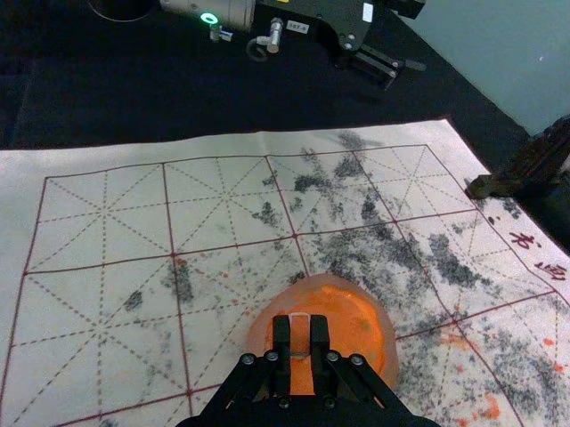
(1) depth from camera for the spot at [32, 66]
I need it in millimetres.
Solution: Approximately 399 millimetres.
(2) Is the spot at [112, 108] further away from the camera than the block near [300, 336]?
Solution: Yep.
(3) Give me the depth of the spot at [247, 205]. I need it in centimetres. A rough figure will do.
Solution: Approximately 31 centimetres.
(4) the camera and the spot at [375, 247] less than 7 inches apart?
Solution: Nope.
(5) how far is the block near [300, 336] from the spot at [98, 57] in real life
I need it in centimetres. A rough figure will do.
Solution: Approximately 44 centimetres.
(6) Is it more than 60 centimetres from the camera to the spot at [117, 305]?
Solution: Nope.
